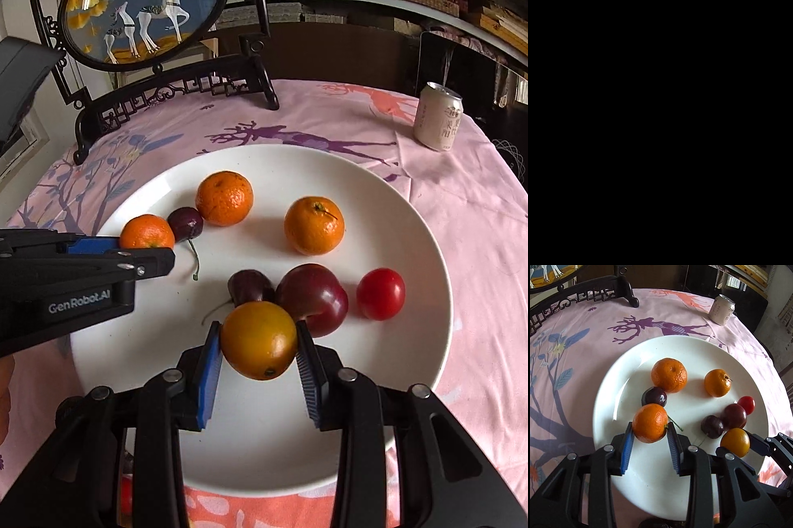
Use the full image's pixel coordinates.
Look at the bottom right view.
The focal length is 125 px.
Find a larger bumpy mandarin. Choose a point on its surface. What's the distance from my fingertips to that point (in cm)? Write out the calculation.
Where the fingertips would meet: pixel (650, 426), depth ≈ 13.1 cm
Larger bumpy mandarin: pixel (669, 375), depth ≈ 14.0 cm
Forward = object depth - fingertip depth = 14.0 - 13.1 = 0.9 cm
Right of the fingertips ≈ 2.2 cm
Down from the fingertips ≈ -5.5 cm
Total distance = √(forward² + right² + down²) = √(0.9² + 2.2² + (-5.5)²) = 6.0 cm
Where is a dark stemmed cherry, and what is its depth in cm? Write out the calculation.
Position in the image: (654, 397)
Opposite edges: (642, 396), (666, 397)
Apparent size = √((666 - 642)² + (397 - 396)²) = 24 px
Real size ≈ 2.8 cm
Distance from the camera = focal length · real size / apparent size = 125 · 2.8 / 24 = 14.6 cm
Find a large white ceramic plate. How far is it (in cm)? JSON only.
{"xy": [691, 350], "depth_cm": 18.9}
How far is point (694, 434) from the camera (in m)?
0.146
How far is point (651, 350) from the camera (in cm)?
17.1
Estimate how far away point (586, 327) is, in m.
0.220
